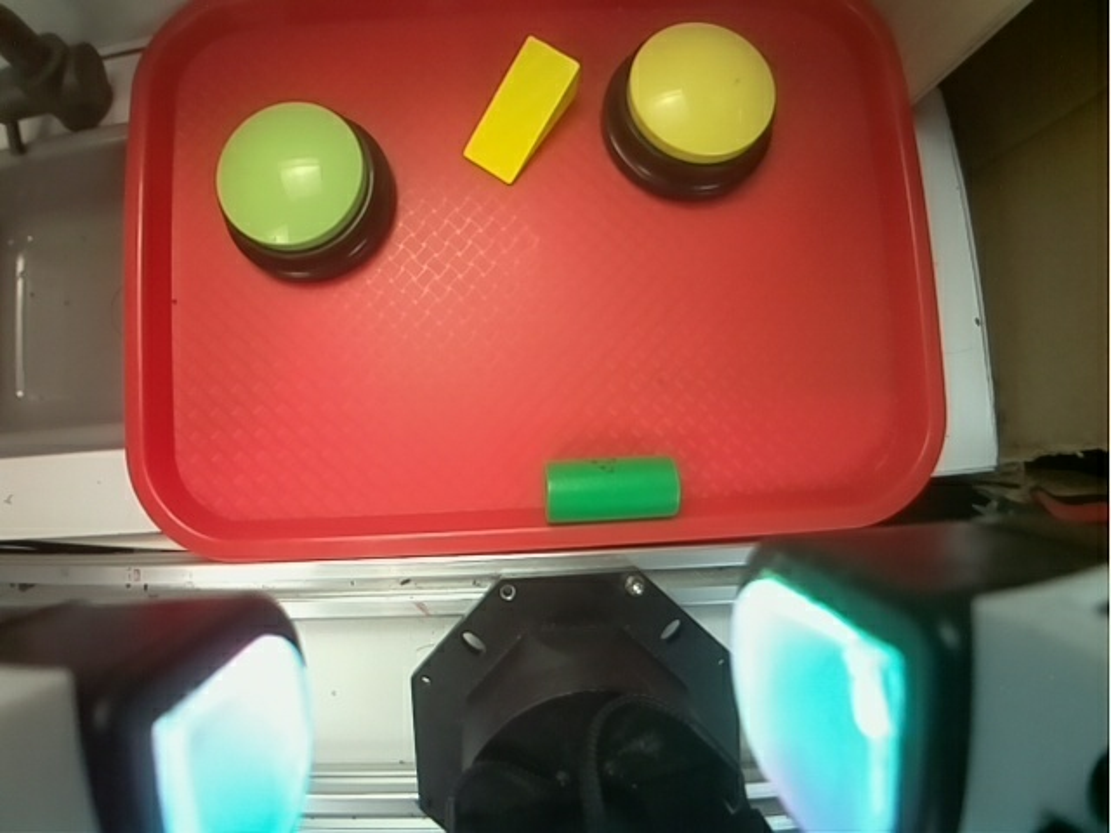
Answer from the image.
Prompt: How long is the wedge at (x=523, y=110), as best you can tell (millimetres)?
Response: 67 millimetres.

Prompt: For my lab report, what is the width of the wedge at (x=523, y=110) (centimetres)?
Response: 3.3 centimetres.

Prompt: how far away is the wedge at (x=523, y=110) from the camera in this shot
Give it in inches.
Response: 11.0 inches.

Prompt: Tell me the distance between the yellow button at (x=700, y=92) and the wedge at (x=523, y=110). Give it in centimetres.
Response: 8.5 centimetres.

